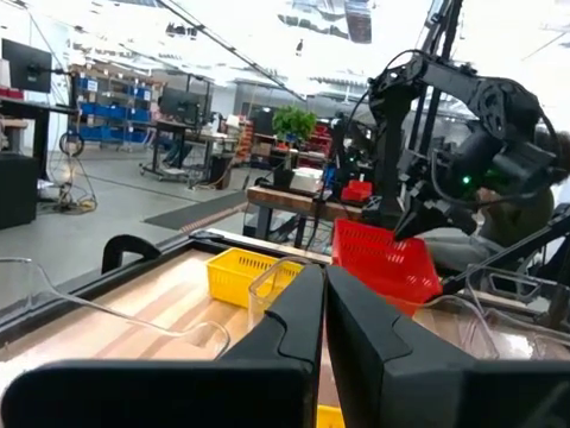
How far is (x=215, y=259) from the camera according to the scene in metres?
0.651

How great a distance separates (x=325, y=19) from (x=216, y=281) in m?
5.446

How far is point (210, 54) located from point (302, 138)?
427.0cm

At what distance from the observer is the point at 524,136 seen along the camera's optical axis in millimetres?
542

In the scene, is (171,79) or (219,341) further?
(171,79)

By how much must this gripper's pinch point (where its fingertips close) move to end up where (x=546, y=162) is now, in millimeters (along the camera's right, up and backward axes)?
(339, 90, -397)

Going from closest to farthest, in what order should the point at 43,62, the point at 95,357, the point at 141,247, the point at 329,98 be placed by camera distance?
the point at 95,357 < the point at 141,247 < the point at 43,62 < the point at 329,98

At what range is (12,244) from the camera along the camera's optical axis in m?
2.932

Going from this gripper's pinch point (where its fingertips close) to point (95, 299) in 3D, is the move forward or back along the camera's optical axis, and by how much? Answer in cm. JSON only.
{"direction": "forward", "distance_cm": 44.5}

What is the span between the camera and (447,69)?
660 millimetres

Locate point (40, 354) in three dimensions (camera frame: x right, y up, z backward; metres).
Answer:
(-0.264, -0.152, -0.416)

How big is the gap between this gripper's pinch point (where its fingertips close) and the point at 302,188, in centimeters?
201.0

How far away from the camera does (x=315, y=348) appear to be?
62 millimetres

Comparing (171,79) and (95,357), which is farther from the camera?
(171,79)

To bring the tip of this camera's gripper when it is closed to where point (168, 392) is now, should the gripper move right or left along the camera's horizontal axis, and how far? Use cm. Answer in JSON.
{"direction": "left", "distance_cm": 2.3}

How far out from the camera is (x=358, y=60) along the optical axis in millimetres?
5285

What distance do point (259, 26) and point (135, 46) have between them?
6.061ft

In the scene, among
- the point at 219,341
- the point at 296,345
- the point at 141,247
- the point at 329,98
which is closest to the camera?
the point at 296,345

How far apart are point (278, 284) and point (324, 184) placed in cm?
142.4

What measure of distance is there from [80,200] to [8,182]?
1.213 m

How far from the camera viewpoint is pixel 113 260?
70.6 centimetres

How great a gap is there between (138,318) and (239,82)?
221.64 inches

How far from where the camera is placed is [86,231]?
3485mm

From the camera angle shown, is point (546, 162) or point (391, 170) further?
point (391, 170)

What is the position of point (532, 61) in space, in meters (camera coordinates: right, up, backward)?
(3.085, 1.904, -4.697)

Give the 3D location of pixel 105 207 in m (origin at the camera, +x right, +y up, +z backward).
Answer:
(-2.018, 0.074, -4.344)

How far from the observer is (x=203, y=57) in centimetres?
567.3
